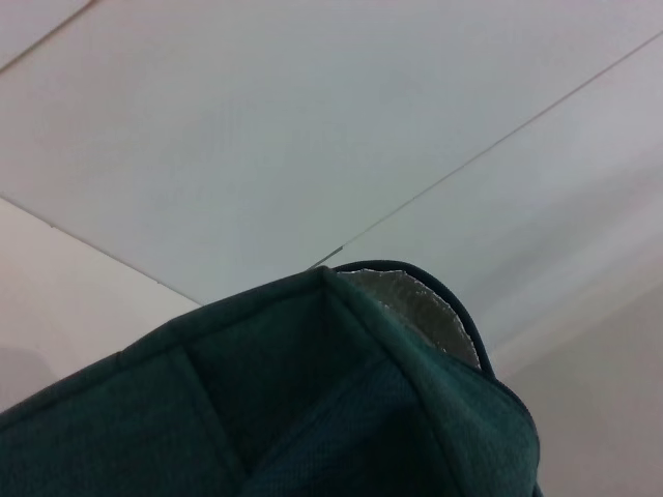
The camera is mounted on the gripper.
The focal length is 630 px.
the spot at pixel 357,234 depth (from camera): 633 mm
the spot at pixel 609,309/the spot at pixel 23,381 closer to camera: the spot at pixel 23,381
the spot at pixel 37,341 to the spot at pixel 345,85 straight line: 265 mm
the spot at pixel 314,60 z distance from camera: 426 mm
